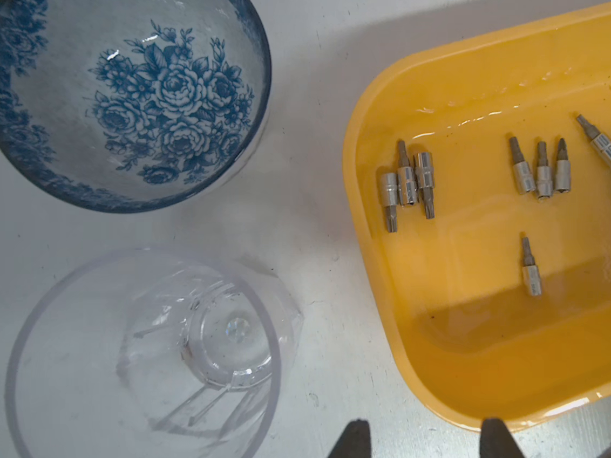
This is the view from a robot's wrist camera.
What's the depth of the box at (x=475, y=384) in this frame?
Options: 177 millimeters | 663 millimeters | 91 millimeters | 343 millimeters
177 millimeters
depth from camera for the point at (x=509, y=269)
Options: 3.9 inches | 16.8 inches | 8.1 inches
8.1 inches
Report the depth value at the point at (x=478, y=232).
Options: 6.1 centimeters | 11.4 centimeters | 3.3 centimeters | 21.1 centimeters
21.1 centimeters
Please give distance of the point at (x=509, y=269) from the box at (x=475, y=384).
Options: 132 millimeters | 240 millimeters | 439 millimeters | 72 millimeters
72 millimeters
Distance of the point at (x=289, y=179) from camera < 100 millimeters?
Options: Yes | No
No
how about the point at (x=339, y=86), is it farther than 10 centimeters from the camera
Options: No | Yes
Yes
